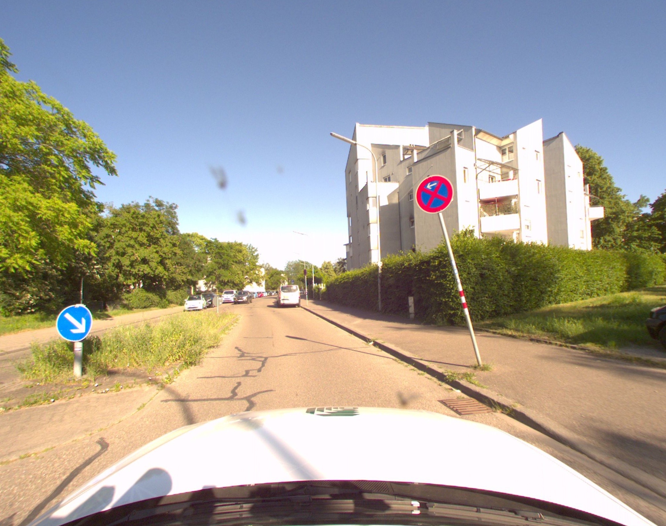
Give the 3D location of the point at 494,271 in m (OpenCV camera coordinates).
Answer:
(5.23, 0.29, 10.44)

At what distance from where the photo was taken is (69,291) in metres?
21.5

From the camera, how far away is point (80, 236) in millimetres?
15309

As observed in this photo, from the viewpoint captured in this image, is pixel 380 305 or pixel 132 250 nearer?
pixel 380 305

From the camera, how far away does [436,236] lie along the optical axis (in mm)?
27194

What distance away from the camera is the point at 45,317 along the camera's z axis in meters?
17.7

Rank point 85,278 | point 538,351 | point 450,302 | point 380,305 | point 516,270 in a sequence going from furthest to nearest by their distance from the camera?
point 85,278 → point 380,305 → point 516,270 → point 450,302 → point 538,351

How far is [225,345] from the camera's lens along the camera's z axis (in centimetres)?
885

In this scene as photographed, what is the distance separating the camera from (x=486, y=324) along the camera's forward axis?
30.1ft

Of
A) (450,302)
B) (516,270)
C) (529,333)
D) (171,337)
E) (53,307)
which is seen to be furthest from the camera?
(53,307)

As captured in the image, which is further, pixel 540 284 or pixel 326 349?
pixel 540 284

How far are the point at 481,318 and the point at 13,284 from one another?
22.2 m

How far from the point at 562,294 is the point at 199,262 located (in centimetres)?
3582

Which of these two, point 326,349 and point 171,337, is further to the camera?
point 326,349

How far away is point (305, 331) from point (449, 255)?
5.54m

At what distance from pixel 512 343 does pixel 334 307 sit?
52.8 feet

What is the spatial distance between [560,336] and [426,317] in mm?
5026

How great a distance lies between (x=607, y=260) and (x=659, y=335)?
14395 mm

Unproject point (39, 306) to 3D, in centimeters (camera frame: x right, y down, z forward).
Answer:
(-1716, 254, 1820)

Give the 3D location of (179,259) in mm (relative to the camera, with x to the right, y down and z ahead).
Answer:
(-18518, -318, 38180)

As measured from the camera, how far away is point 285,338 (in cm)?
985

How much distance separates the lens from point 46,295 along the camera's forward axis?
18.9 metres

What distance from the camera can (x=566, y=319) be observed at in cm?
822
